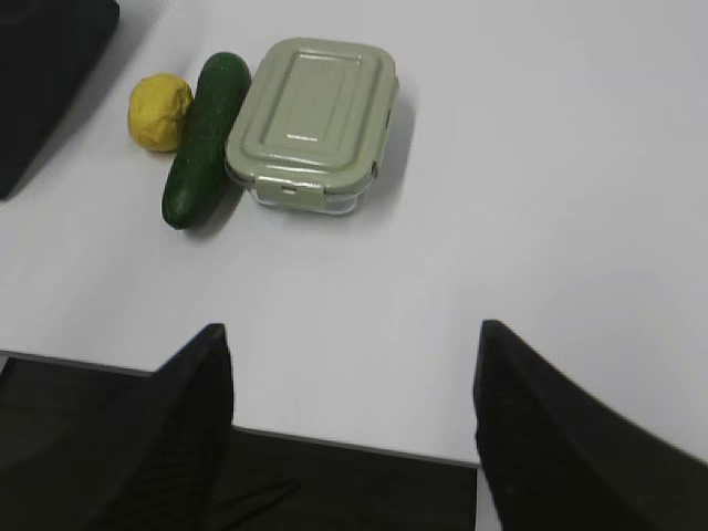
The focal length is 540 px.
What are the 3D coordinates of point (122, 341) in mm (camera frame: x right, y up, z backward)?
(-152, -62, -355)

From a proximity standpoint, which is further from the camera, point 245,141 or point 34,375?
point 34,375

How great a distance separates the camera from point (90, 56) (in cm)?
47.8

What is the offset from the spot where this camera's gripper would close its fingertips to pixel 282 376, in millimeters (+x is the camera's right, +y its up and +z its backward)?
(-45, -57, -218)

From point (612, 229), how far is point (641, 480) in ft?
1.166

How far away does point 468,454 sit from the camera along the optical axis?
0.312 metres

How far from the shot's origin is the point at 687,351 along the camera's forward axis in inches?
13.33

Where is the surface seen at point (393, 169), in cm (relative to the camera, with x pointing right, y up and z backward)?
(2.9, 5.9, -42.1)

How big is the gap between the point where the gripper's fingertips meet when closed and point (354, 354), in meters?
0.228

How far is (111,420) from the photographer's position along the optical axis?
3.20 inches

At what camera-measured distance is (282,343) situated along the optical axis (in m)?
0.350

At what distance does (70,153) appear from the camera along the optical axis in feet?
1.441

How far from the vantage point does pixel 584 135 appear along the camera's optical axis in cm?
43.2

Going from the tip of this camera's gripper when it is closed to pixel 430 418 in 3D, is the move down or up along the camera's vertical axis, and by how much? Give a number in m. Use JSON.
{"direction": "down", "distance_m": 0.077}

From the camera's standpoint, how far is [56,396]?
1143 millimetres

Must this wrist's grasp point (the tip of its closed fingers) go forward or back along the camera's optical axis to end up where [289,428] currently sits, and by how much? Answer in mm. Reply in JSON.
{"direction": "forward", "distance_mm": 201}

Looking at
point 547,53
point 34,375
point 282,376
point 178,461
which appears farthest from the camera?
point 34,375

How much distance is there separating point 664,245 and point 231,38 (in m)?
0.400

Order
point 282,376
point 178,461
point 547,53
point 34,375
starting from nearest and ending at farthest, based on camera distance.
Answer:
point 178,461
point 282,376
point 547,53
point 34,375

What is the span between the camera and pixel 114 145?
1.450 ft

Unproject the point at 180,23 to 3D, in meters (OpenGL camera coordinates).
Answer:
(-0.166, 0.210, -0.518)

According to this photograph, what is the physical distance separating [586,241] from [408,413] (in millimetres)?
175

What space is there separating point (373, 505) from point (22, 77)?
2.961 ft

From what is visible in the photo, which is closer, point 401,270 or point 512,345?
point 512,345

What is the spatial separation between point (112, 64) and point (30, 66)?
0.312ft

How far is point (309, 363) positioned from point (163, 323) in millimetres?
102

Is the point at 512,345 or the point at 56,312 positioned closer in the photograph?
the point at 512,345
